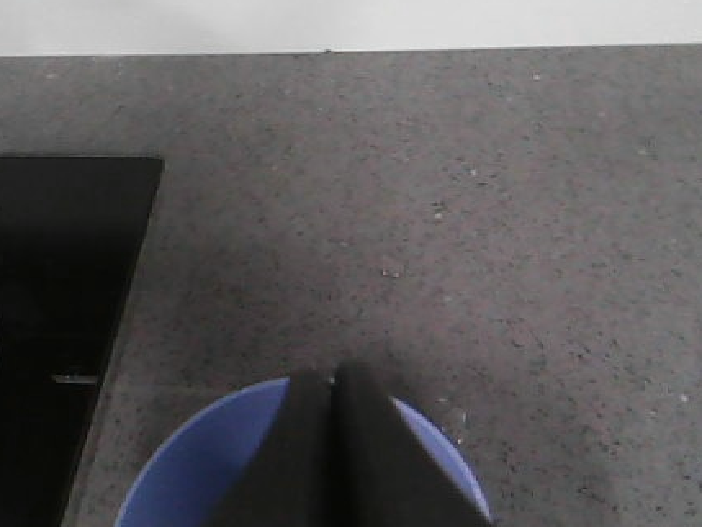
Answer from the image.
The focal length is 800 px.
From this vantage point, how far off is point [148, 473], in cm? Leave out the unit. 33.1
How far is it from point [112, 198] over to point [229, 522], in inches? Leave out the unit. 17.8
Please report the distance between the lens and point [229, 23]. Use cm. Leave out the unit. 55.6
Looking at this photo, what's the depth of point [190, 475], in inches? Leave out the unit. 13.7
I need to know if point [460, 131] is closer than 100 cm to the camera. yes
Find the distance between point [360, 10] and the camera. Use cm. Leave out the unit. 54.4
